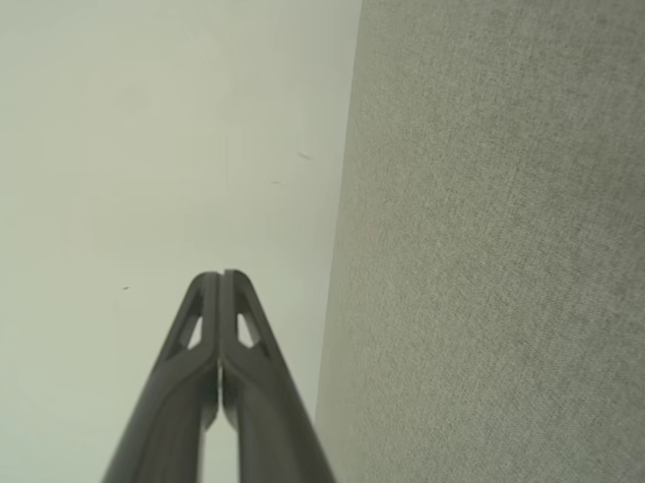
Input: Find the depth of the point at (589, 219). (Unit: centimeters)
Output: Approximately 17.8cm
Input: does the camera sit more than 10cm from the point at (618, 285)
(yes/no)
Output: Yes
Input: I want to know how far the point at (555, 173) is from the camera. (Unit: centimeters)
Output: Approximately 19.0cm
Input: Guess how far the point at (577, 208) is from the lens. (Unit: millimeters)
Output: Approximately 182mm
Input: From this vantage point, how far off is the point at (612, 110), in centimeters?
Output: Approximately 16.9cm
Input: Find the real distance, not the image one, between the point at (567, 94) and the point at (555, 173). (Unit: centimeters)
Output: Approximately 2.7cm
